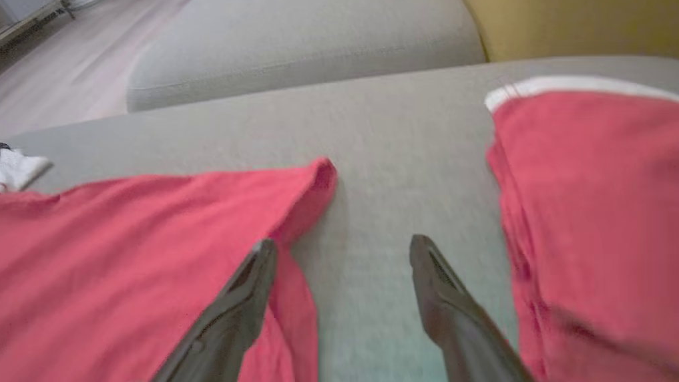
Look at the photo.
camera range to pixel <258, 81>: 471 millimeters.
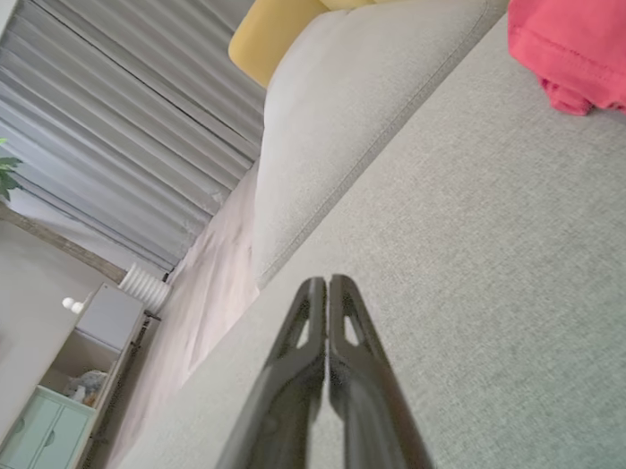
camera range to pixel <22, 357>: 2563 millimeters.
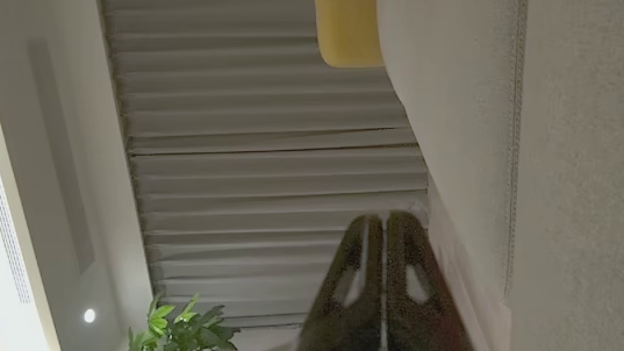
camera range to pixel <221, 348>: 3541 millimeters.
